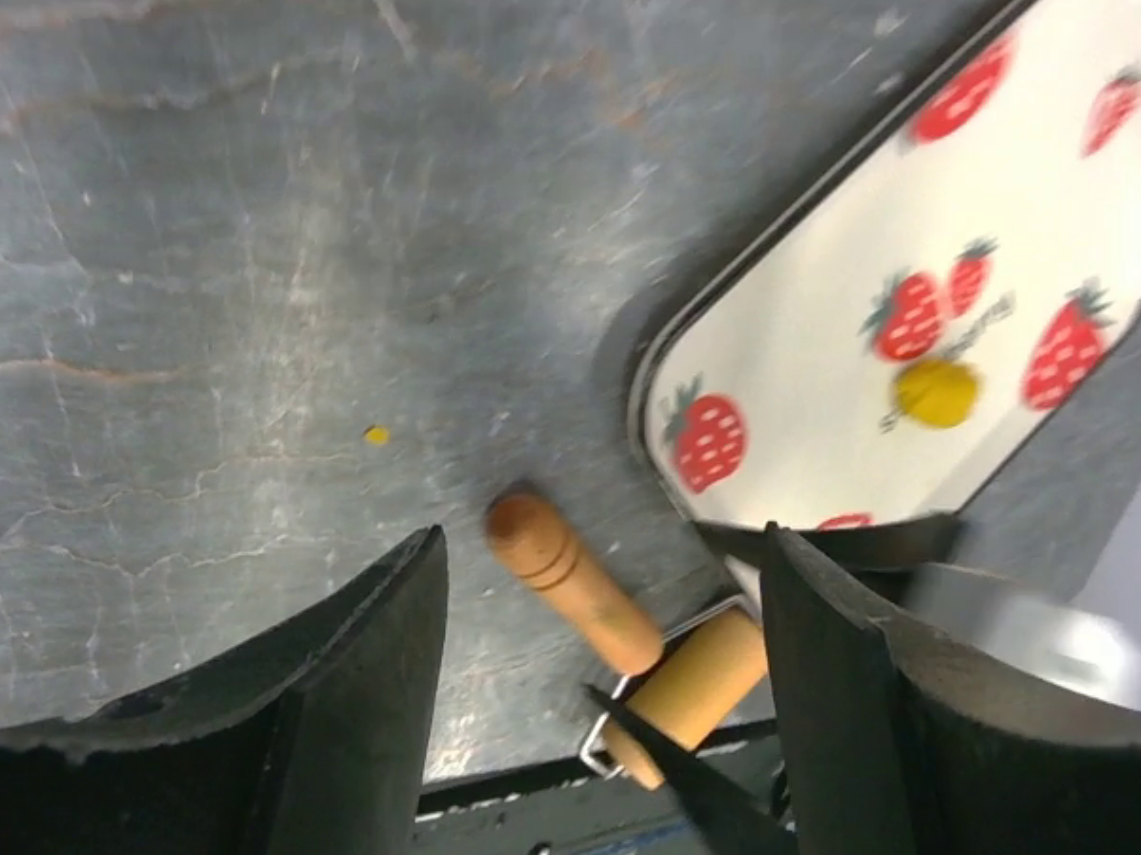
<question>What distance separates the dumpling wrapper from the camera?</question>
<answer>0.423 meters.</answer>
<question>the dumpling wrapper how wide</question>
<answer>0.044 meters.</answer>
